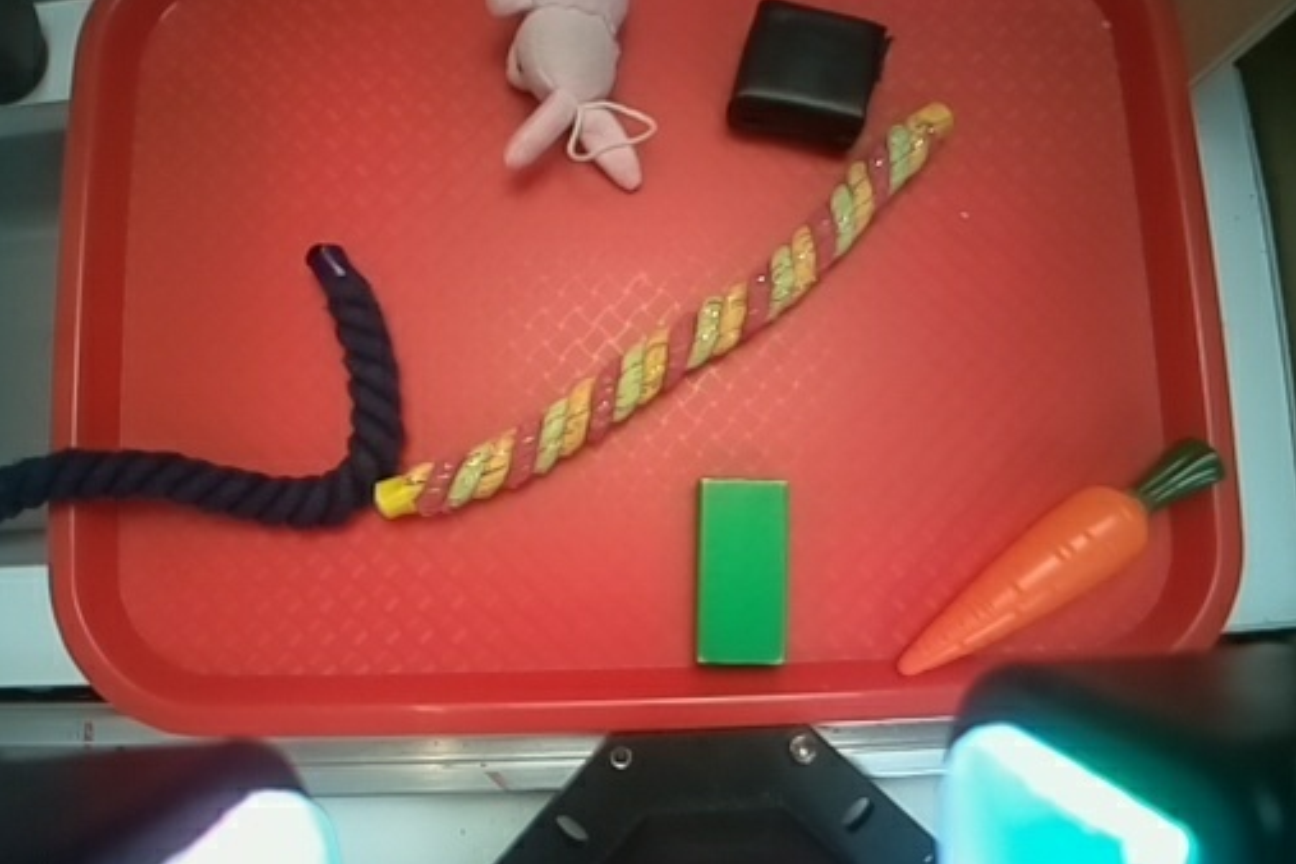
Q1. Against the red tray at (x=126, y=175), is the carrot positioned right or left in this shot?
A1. Right.

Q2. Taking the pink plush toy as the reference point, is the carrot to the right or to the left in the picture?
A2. Right.

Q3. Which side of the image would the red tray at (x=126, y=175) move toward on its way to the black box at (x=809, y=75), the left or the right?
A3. Right.

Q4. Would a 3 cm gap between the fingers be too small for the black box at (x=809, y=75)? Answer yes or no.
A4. Yes.

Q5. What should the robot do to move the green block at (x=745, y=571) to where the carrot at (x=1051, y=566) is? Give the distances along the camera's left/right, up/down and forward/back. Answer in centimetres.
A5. Right by 9.8 cm, up by 0.2 cm, back by 1.1 cm.

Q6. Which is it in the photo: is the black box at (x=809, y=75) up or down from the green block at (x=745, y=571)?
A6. Up.

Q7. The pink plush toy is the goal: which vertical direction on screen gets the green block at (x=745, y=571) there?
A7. Up.

